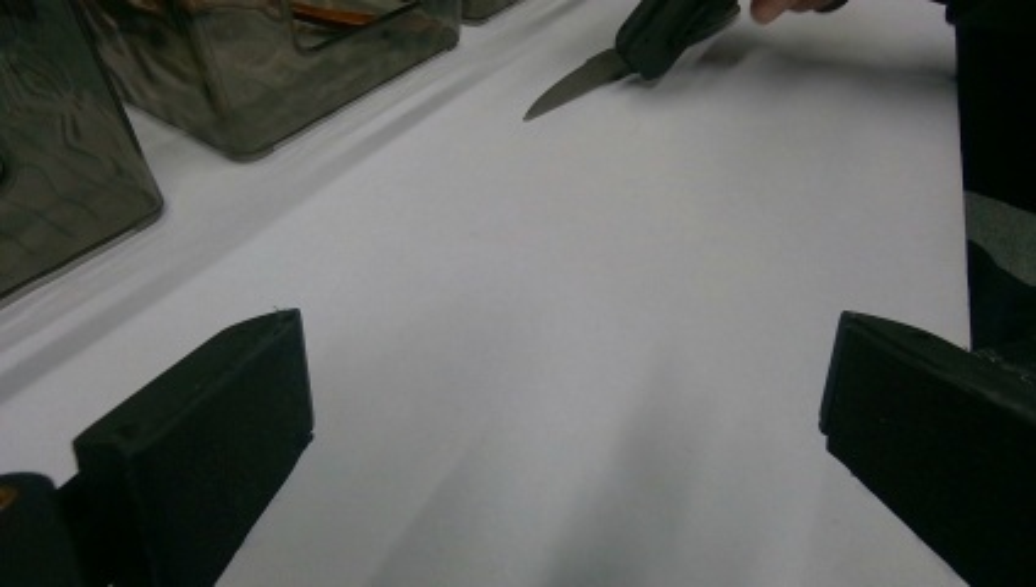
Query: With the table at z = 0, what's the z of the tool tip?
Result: ~4.7 cm
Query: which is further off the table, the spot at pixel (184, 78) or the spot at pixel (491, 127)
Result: The spot at pixel (184, 78)
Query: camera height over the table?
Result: ~13.6 cm
